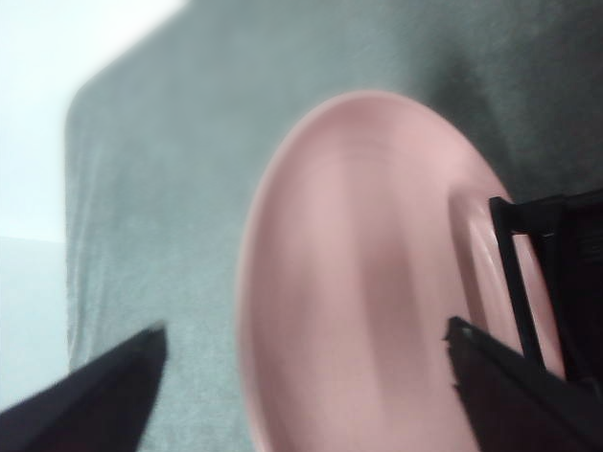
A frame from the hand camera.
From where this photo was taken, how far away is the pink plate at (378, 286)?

7.8 inches

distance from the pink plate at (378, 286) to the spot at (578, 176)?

5.9 inches

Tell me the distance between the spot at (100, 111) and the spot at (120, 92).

2.0 inches

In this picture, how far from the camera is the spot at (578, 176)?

9.9 inches

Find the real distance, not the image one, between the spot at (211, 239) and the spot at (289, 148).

11.6 inches

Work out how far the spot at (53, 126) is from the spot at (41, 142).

2.0 inches

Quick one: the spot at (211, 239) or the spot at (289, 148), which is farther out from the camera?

The spot at (211, 239)

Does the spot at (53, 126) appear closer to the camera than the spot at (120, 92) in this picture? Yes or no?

No

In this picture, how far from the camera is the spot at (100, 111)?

23.9 inches

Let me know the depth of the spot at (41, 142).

28.3 inches

